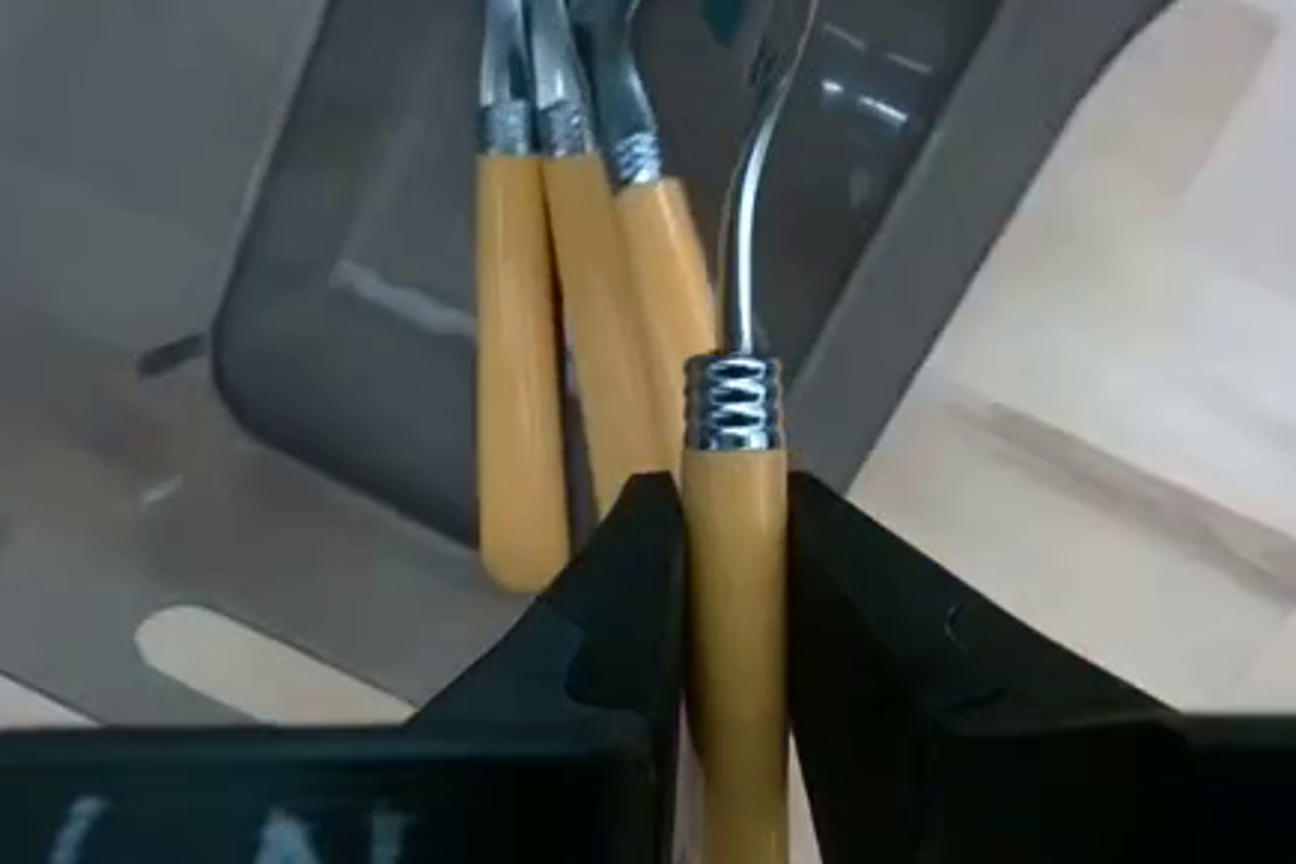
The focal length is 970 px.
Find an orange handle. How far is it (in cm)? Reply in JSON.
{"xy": [522, 460], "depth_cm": 20.5}
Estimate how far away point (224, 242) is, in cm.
22.2
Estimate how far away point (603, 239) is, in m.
0.180
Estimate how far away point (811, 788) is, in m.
0.091
